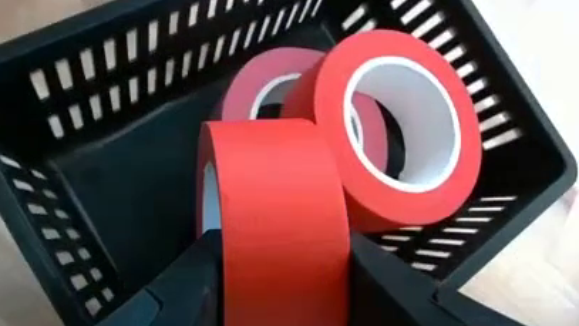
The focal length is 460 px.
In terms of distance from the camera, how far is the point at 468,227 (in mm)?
159

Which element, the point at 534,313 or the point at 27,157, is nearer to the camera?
the point at 27,157

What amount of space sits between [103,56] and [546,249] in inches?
8.19

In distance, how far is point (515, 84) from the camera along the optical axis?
0.160 metres

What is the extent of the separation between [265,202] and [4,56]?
0.234 feet

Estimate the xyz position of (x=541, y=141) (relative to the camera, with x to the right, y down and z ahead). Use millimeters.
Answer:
(82, -7, 161)

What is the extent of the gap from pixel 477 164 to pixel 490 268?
77 millimetres

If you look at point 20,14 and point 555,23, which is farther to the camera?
point 555,23

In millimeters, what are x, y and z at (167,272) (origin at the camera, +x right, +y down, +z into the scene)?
(-21, 19, 79)

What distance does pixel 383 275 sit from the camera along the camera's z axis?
8.1cm

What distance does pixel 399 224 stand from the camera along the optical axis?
0.137 m

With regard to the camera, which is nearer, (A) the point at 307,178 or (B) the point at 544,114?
(A) the point at 307,178

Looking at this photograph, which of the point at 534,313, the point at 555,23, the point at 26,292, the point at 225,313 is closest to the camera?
the point at 225,313

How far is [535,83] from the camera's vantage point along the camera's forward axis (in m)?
0.247

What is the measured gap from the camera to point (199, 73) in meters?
0.168

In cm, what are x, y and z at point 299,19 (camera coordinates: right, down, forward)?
(0.3, -5.7, 18.7)

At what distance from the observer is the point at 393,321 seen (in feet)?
0.236

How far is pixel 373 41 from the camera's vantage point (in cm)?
14.7

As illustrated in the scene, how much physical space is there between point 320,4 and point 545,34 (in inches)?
5.57

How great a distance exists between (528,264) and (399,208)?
115mm

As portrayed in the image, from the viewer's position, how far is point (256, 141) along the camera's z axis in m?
0.097

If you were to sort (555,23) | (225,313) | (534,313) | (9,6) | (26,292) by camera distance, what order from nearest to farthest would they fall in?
(225,313) < (26,292) < (9,6) < (534,313) < (555,23)

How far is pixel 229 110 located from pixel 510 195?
10.1 centimetres
